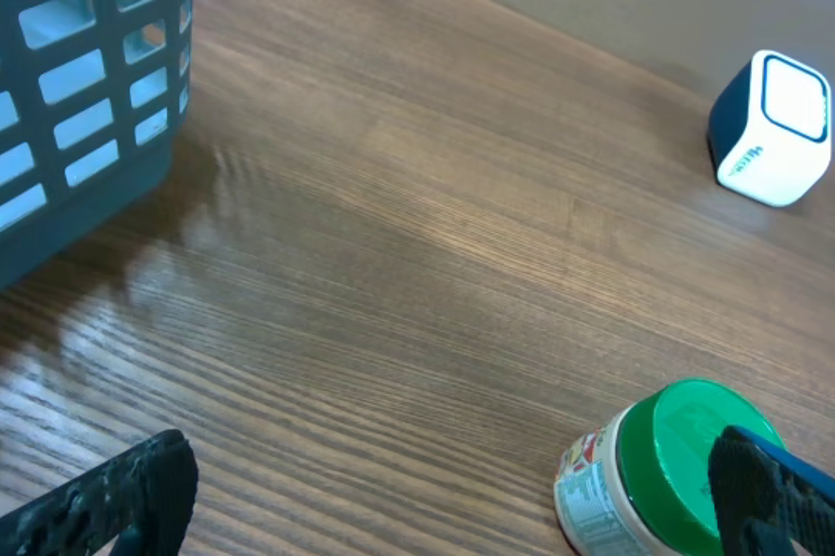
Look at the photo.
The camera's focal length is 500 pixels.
[request] how far r the fingers from the grey basket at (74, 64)
(Unit: cm)
[reply] 19.0
